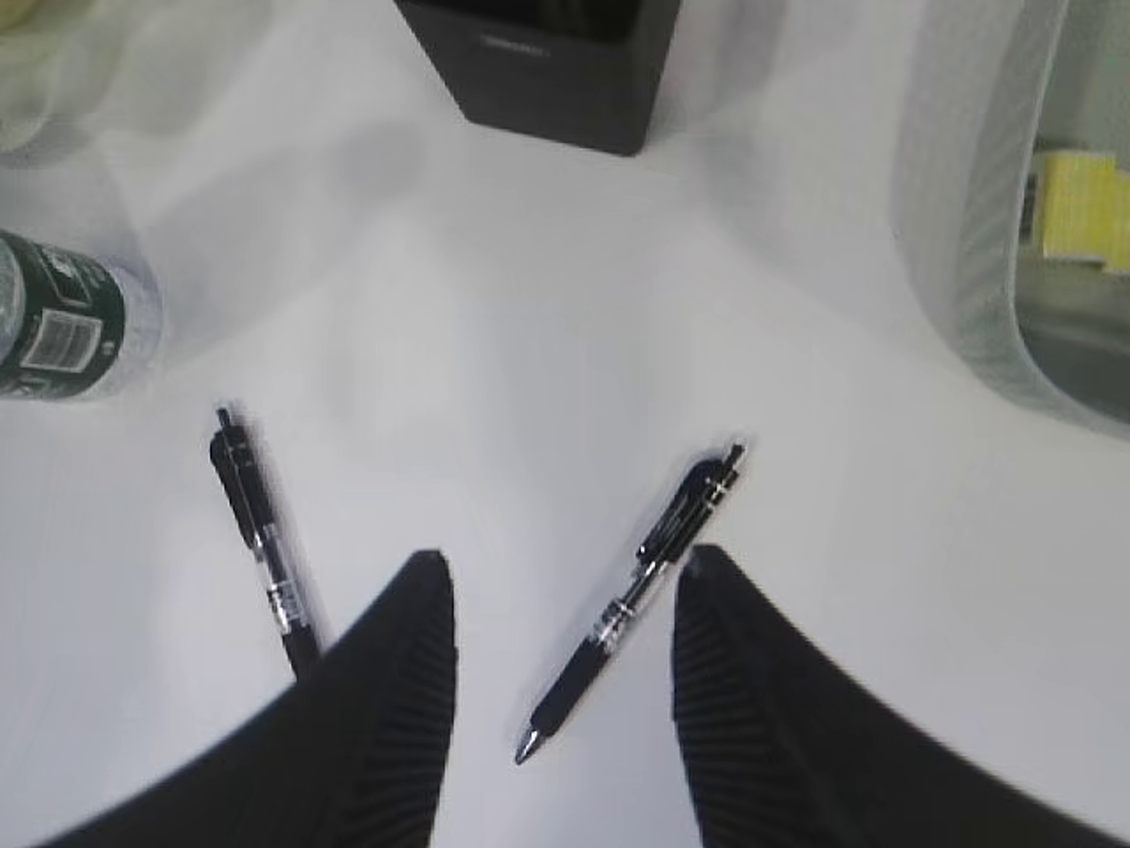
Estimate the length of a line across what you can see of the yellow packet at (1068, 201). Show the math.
Real span ≈ 3.7 cm
Endpoints: (1064, 260), (1073, 151)
Span in pixels = sqrt((1073 - 1064)^2 + (260 - 151)^2) = 109 px
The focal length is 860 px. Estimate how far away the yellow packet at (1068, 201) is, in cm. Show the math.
Depth = focal length * real span / span in pixels = 860 * 3.7 / 109 = 29.2 cm
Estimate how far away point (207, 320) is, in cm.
36.3
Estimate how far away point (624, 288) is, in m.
0.340
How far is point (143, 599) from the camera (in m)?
0.360
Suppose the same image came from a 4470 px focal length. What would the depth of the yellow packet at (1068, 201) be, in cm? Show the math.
Depth = focal length * real span / span in pixels = 4470 * 3.7 / 109 = 151.7 cm
